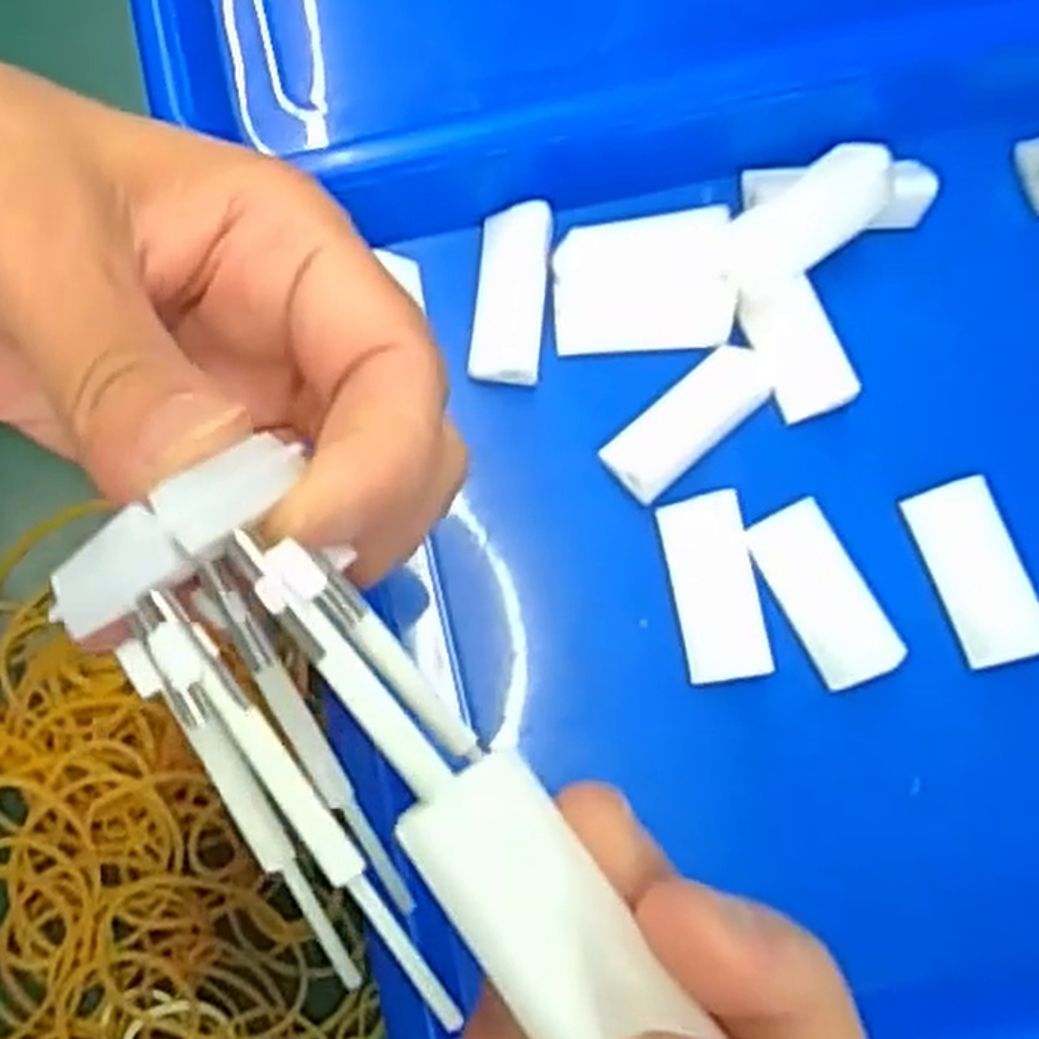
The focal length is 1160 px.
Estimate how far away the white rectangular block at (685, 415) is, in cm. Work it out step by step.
Endpoints: (619, 482), (760, 357)
Physical size: about 4.9 cm
Apparent size = sqrt((760 - 619)^2 + (482 - 357)^2) = 188 px
Depth = focal length * physical size / apparent size = 1160 * 4.9 / 188 = 30.2 cm
